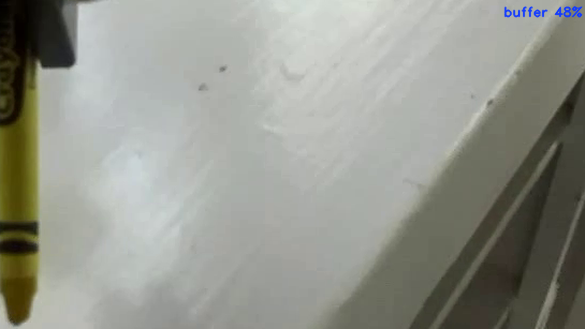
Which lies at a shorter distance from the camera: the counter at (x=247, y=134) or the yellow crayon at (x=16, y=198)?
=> yellow crayon
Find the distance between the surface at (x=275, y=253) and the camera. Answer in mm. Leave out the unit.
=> 190
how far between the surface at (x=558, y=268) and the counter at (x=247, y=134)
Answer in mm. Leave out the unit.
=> 718
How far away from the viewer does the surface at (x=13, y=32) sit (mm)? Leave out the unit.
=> 148
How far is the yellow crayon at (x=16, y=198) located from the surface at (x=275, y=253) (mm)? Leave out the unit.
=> 67
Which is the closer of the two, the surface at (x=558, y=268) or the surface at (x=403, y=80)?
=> surface at (x=403, y=80)
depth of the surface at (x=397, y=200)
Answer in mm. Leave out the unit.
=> 198
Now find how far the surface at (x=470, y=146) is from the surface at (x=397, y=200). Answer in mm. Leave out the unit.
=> 29
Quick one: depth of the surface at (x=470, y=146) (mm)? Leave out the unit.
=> 214
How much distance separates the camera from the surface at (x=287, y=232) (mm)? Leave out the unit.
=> 194
